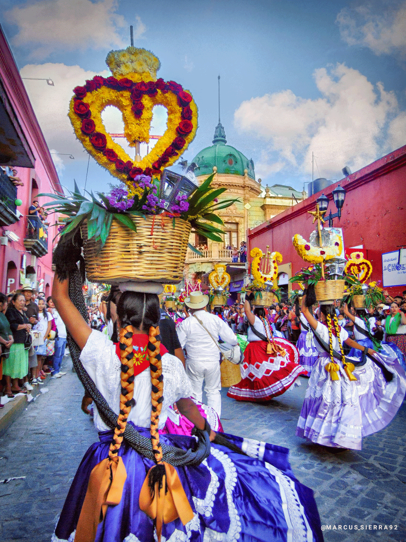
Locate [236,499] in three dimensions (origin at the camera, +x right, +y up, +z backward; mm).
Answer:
(180, -1230, -1952)

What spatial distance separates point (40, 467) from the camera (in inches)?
167

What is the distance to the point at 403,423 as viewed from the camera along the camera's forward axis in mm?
5824

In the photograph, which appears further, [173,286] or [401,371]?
[173,286]

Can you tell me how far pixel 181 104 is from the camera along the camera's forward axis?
2.45 metres

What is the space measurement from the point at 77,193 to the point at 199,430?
5.22 ft

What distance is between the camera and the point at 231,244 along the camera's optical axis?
3002 cm

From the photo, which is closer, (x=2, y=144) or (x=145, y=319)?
(x=145, y=319)

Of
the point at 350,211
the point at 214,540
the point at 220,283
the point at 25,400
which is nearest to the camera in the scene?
the point at 214,540

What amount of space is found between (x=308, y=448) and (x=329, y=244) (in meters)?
2.79

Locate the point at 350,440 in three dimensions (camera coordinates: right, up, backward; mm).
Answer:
(1728, -1989, -4258)

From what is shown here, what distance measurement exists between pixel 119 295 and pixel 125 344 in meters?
1.89

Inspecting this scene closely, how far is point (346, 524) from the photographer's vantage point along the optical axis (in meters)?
3.13

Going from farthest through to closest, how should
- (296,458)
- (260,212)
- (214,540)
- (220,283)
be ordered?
(260,212) > (220,283) > (296,458) > (214,540)

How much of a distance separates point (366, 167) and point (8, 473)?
12.4 m

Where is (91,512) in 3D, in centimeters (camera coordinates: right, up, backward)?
(-55, -119, -179)

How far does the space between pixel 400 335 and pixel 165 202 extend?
762 centimetres

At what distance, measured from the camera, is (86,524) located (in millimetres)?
1776

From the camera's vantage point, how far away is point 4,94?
245 inches

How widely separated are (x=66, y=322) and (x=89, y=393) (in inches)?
16.1

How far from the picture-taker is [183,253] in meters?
2.12

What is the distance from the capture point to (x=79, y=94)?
2.28m

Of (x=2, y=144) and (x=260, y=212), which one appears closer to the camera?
(x=2, y=144)
